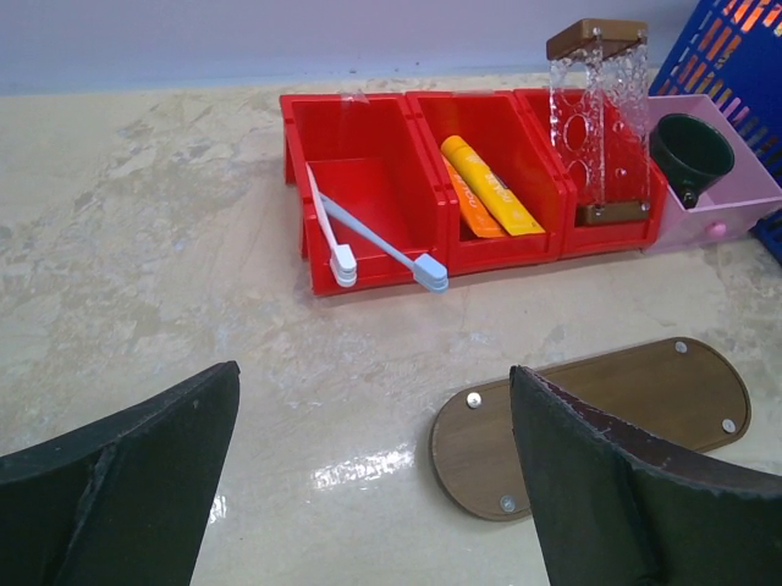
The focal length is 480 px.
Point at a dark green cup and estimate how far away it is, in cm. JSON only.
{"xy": [690, 151], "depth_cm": 53.0}
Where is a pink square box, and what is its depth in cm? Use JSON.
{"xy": [728, 208], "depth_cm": 48.3}
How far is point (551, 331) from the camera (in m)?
0.455
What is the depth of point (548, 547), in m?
0.110
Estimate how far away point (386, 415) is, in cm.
38.5
